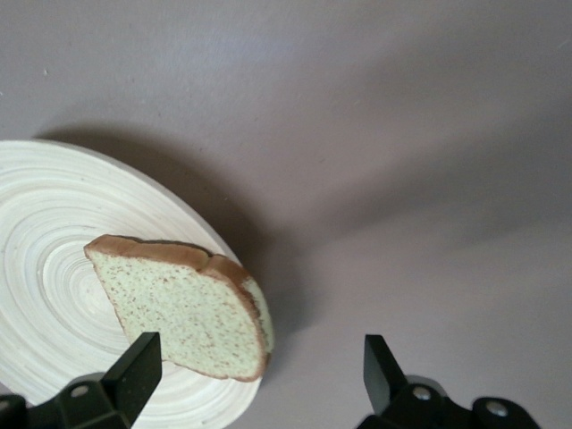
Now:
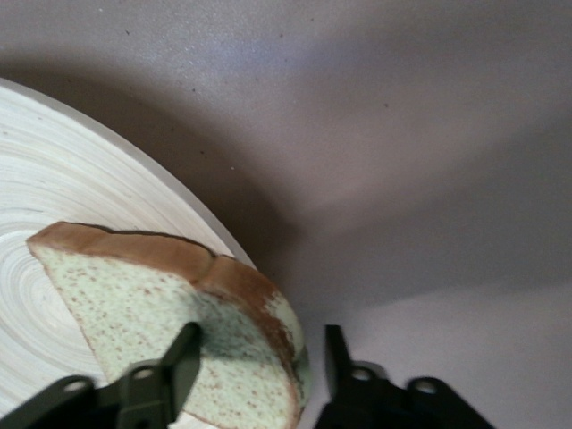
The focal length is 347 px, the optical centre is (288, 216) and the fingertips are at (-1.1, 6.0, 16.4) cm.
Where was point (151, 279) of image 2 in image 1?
[169, 271]
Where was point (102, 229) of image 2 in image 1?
[134, 240]
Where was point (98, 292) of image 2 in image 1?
[131, 283]
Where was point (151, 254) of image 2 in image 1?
[169, 255]
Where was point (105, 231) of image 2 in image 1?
[136, 242]
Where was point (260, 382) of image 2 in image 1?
[240, 337]
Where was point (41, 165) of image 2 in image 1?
[100, 198]
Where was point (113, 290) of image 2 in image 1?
[141, 280]
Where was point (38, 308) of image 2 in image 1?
[82, 299]
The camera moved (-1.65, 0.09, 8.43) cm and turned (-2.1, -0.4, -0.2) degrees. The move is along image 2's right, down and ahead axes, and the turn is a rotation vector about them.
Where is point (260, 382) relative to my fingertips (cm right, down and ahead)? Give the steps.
Match in image 1: (240, 337)
Lens distortion: small
With the camera's turn undone = (240, 337) rotated by (2.1, 0.4, 0.2) degrees = (243, 323)
Disparity in y = 323 - 382 = -59 px
Pixels from centre = 323 - 216 = 107 px
Depth = (focal length * move down - pixels from centre * move ahead) / disparity = (347 * 0.09 - 107 * 8.43) / (-59) = (31.23 - 902.01) / (-59) = -870.78 / (-59) = 14.8 cm
Right of the camera = (x - centre x) * depth / focal length = (260 - 288) * 14.8 / 347 = -1.2 cm
Down from the camera = (y - centre y) * depth / focal length = (382 - 216) * 14.8 / 347 = 7.1 cm
Offset = (right, down, depth) - fingertips = (-1.2, 7.1, 14.8) - (-1.1, 6.0, 16.4) = (-0.1, 1.1, -1.6) cm
Would the fingertips close on that exact spot? maybe
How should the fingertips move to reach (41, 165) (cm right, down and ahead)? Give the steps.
Match in image 1: (100, 198)
Lens distortion: small
With the camera's turn undone = (100, 198) rotated by (2.1, 0.4, 0.2) degrees = (103, 185)
Disparity in x = 103 - 41 = 62 px
Pixels from centre = 103 - 288 = -185 px
Depth = (focal length * move right - pixels from centre * move ahead) / disparity = (347 * (-1.65) - (-185) * 8.43) / 62 = (-572.55 - (-1559.55)) / 62 = 987 / 62 = 15.9 cm
Right of the camera ≈ -11.5 cm
Down from the camera ≈ -2.3 cm
Offset = (right, down, depth) - fingertips = (-11.5, -2.3, 15.9) - (-1.1, 6.0, 16.4) = (-10.4, -8.3, -0.5) cm
Would the fingertips close on that exact spot? no
